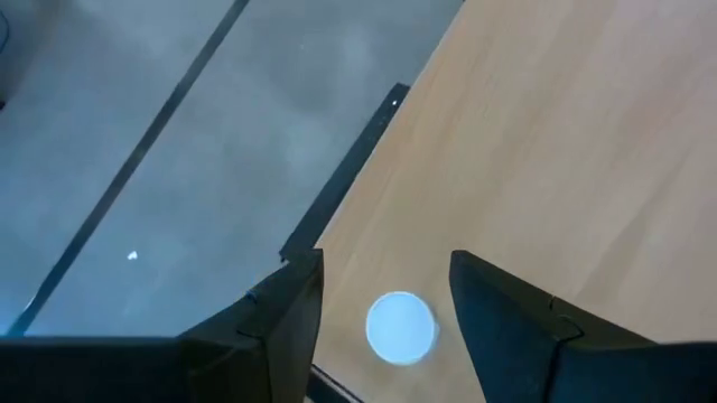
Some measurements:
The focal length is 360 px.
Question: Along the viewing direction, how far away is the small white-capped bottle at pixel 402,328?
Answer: 13.5 centimeters

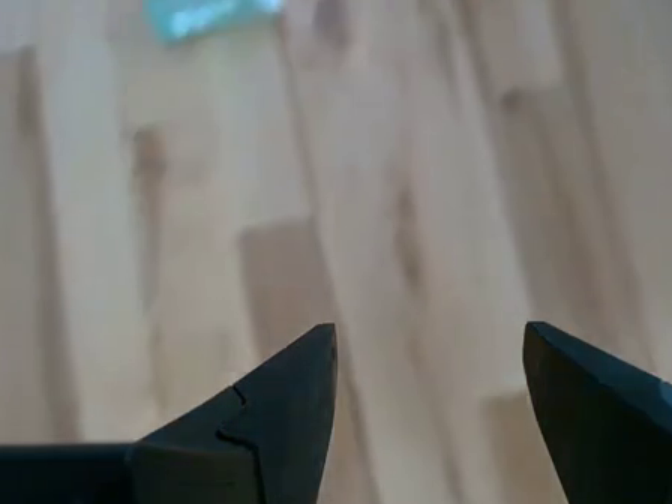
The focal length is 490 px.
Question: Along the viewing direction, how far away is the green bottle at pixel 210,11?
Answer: 24.8 centimeters

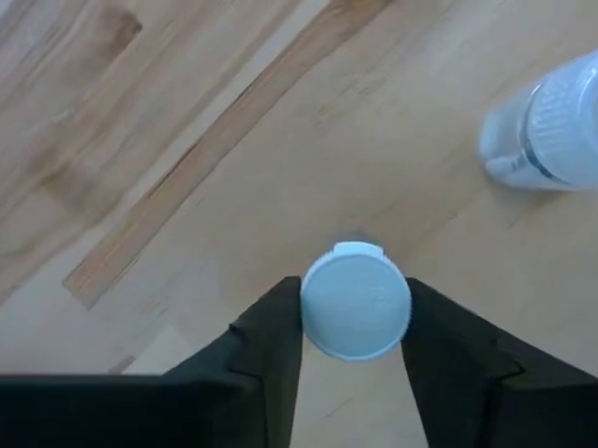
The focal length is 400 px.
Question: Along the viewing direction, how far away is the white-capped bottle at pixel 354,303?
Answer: 9.3 centimeters

